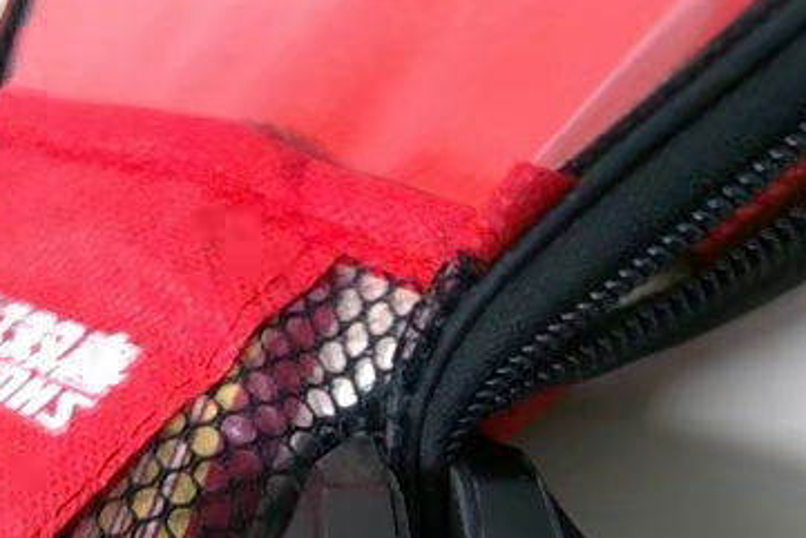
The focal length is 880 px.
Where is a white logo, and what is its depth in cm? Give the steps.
Location: (41, 349)
Edges: (7, 408), (55, 313)
Size in the image = sqrt((55 - 7)**2 + (408 - 313)**2) = 106 px
True size ~ 1.4 cm
Distance = focal length * true size / size in the image = 880 * 1.4 / 106 = 11.6 cm
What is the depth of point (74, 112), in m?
0.136
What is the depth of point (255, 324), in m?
0.103
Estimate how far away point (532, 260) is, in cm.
7.8
